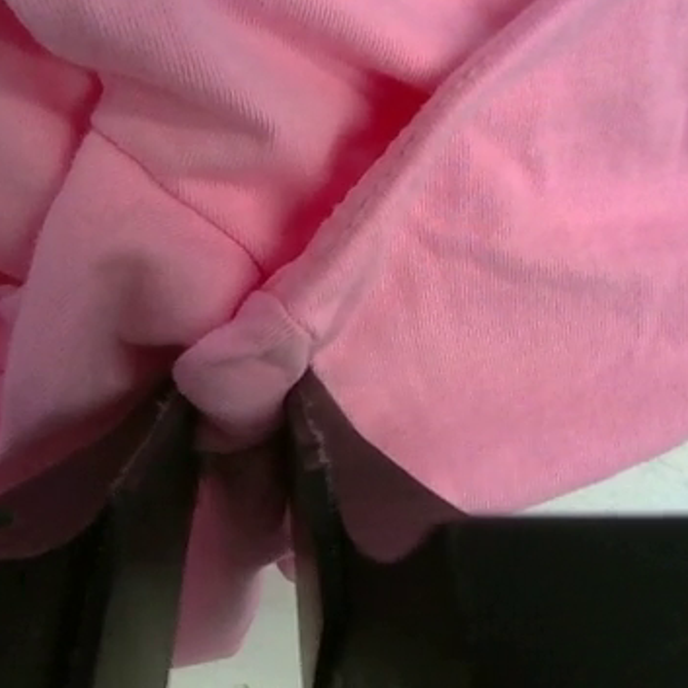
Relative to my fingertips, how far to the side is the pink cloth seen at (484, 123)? 4.2 cm to the right.
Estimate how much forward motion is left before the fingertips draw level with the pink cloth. Approximately 2.6 cm.
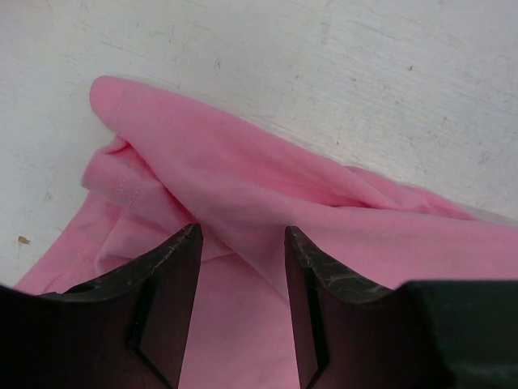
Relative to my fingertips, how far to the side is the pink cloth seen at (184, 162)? 3.1 cm to the left.
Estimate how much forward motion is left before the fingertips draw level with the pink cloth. Approximately 3.8 cm.
